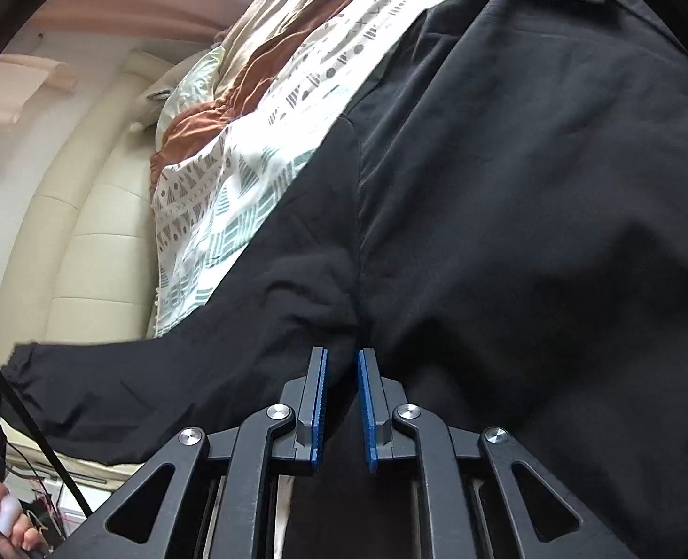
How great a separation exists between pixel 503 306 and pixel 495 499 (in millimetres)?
63

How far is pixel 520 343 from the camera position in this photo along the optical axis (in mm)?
87

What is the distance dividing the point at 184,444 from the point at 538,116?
0.521 feet

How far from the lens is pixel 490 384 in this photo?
0.09 meters

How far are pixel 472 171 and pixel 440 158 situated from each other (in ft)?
0.06

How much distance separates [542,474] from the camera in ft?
0.15

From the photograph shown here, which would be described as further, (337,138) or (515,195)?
(337,138)

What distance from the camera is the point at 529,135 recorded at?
89 mm

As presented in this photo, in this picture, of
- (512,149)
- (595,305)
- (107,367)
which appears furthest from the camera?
(107,367)

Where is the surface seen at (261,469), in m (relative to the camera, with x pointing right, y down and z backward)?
(-0.017, 0.040, -0.052)

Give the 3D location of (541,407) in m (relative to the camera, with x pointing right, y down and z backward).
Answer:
(0.065, 0.041, -0.076)

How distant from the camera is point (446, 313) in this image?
105mm

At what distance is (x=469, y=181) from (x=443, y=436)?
0.310 ft

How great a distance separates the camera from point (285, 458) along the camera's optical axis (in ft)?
0.20

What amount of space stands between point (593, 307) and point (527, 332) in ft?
0.08

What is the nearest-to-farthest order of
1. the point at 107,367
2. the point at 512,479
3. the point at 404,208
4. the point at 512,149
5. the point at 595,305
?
the point at 512,479 < the point at 595,305 < the point at 512,149 < the point at 404,208 < the point at 107,367

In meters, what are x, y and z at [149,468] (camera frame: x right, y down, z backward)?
(-0.046, 0.044, -0.048)

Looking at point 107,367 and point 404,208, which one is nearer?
point 404,208

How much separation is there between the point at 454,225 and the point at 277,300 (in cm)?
8.8

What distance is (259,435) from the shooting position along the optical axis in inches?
2.55

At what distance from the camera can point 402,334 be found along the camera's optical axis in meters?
0.12

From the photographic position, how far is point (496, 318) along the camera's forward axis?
9.3 centimetres
